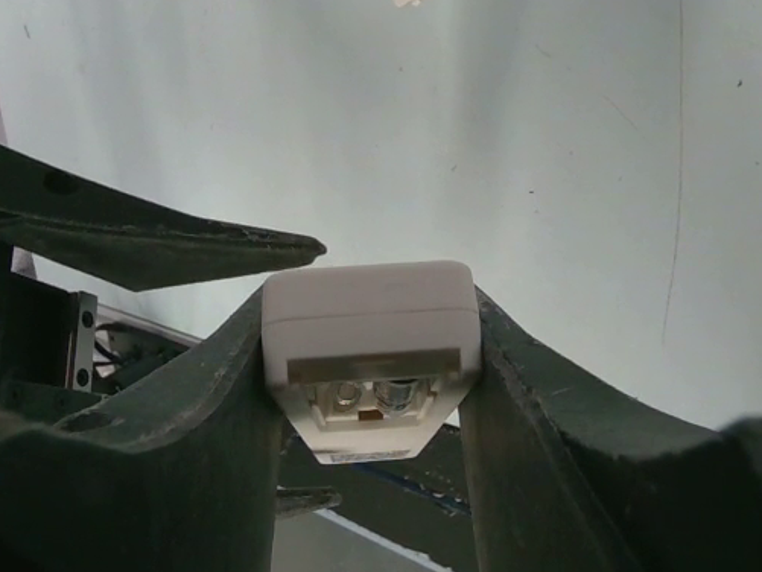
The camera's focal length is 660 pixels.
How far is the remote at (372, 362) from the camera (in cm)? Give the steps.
Actual size ≈ 3.4 cm
Endpoints: (265, 370), (480, 355)
Size in pixels = √((480 − 265)² + (370 − 355)²) = 216 px
Depth = focal length × actual size / size in pixels = 660 × 3.4 / 216 = 10.4 cm
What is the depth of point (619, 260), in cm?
34.5
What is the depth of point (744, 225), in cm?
30.5
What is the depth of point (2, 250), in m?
0.186
